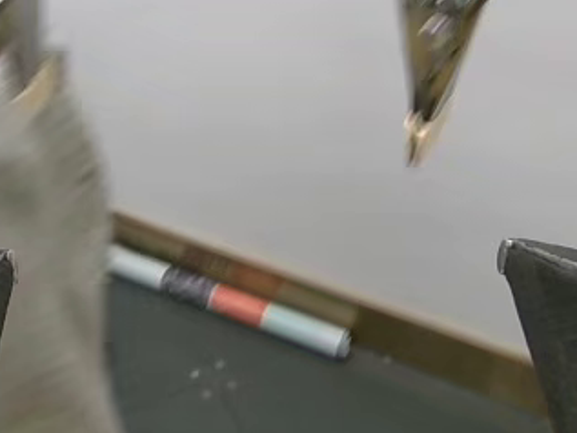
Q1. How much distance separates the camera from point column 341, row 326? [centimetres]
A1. 120.0 centimetres

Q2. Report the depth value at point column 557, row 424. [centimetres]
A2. 9.8 centimetres

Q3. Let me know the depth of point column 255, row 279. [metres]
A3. 1.213 metres

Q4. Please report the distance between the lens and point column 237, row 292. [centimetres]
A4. 122.8 centimetres

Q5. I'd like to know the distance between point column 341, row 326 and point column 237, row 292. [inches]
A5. 7.2 inches

